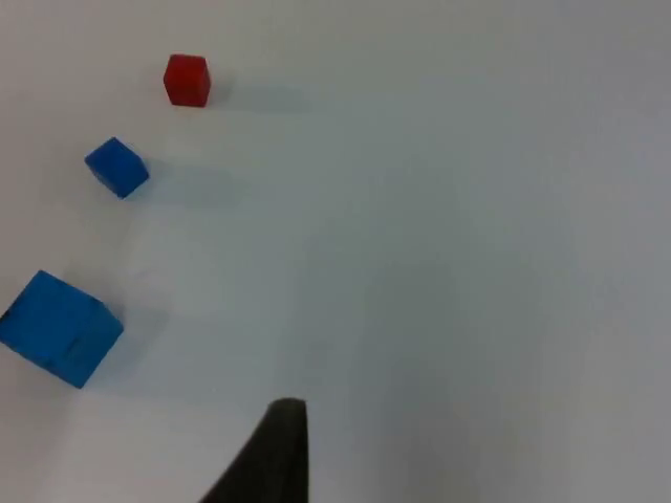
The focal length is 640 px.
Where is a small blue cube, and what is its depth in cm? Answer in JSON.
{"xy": [116, 167], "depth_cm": 47.6}
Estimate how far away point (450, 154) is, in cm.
51.6
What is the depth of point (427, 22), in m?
0.581
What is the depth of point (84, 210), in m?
0.491
